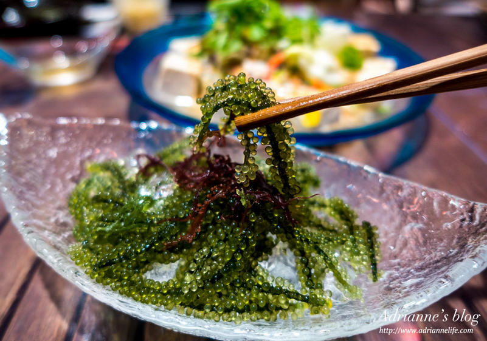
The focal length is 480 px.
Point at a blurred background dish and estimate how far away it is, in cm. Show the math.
Location: (188, 75)
Endpoints: (115, 65), (431, 97)
Apparent span = sqrt((431 - 115)^2 + (97 - 65)^2) = 318 px
Physical span ≈ 22.6 cm
Distance = focal length * physical span / apparent span = 480 * 22.6 / 318 = 34.1 cm
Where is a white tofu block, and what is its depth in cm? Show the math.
Location: (180, 74)
Endpoints: (164, 55), (197, 95)
Apparent span = sqrt((197 - 164)^2 + (95 - 55)^2) = 52 px
Physical span ≈ 3.7 cm
Distance = focal length * physical span / apparent span = 480 * 3.7 / 52 = 34.2 cm
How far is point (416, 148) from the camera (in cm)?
28.7
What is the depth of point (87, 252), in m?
0.195
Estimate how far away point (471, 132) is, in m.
0.304
